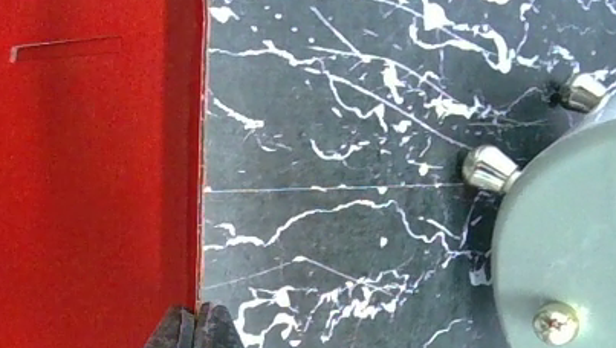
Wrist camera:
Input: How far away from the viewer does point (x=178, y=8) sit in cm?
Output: 14.4
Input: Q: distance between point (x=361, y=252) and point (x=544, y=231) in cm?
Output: 9.7
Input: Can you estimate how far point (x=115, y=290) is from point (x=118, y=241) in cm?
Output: 1.2
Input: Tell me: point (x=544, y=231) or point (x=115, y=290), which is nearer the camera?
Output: point (x=115, y=290)
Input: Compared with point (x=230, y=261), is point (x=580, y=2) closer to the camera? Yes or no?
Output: no
